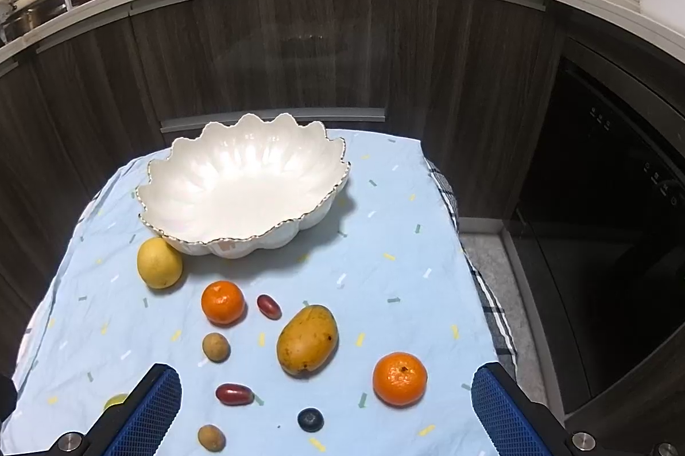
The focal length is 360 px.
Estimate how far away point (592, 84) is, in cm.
48.0
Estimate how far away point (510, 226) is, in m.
0.951
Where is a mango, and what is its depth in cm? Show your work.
Pixel: (308, 338)
Opposite edges: (282, 368), (333, 317)
Size in the image = √((333 − 282)² + (368 − 317)²) = 72 px
True size ≈ 6.7 cm
Depth = focal length × true size ÷ size in the image = 360 × 6.7 ÷ 72 = 33.5 cm
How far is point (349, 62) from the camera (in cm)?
69.1
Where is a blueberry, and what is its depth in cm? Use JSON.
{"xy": [310, 419], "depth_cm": 27.9}
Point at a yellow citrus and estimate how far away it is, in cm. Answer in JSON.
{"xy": [159, 262], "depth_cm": 36.1}
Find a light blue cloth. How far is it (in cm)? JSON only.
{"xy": [378, 281], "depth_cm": 38.5}
